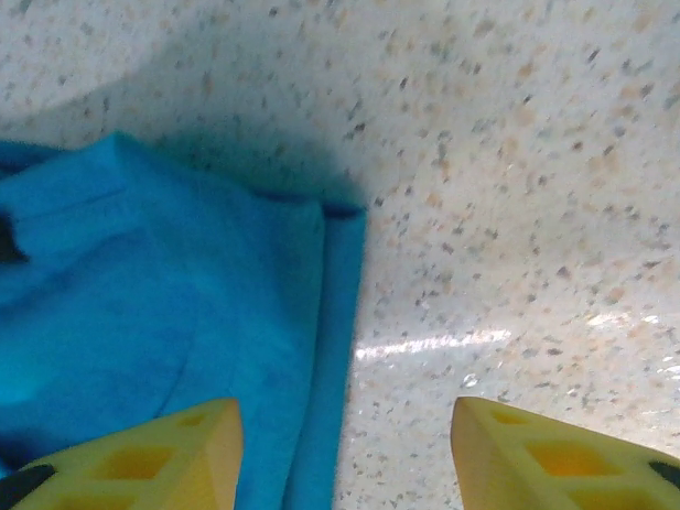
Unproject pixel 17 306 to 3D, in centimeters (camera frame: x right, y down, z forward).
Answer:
(-10.5, 1.7, 13.9)

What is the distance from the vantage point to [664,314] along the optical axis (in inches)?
4.30

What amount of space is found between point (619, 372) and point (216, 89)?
136 millimetres

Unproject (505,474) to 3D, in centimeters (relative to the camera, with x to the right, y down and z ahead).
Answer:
(2.5, 3.3, 6.5)

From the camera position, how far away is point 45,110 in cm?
13.4

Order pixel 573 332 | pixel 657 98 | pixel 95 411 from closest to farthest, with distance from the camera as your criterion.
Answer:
pixel 657 98 → pixel 573 332 → pixel 95 411

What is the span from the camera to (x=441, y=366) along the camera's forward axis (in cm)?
13.2

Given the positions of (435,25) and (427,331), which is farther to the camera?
(427,331)

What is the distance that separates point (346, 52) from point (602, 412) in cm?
12.3

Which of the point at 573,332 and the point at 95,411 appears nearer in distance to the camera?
the point at 573,332

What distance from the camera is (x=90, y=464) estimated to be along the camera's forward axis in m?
0.065

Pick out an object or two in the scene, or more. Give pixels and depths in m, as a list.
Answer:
- t-shirt (151, 278): 0.128 m

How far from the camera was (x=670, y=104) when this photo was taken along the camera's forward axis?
9.2 cm

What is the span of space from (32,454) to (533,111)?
0.217 meters

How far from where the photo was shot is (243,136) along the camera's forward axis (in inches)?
4.75

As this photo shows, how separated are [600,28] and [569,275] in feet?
0.189

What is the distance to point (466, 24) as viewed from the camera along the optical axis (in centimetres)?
9.7

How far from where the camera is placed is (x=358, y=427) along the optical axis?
5.92 inches
